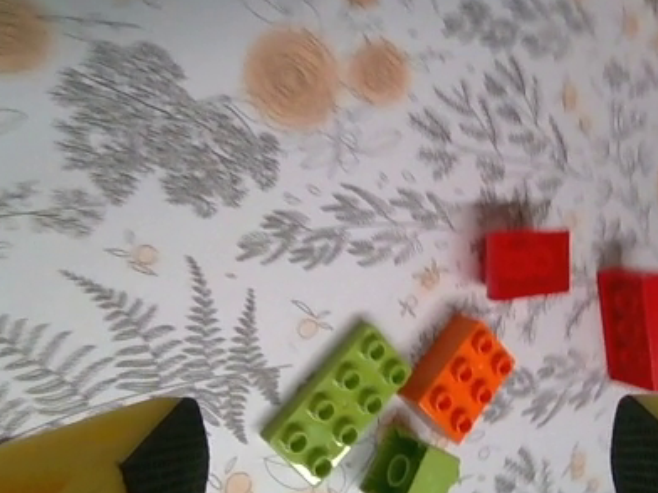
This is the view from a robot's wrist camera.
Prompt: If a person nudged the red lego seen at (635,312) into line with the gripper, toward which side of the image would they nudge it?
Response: left

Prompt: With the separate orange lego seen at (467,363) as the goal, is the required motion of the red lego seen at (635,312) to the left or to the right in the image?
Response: left

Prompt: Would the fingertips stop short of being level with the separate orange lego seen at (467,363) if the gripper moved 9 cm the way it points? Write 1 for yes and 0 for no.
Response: 1

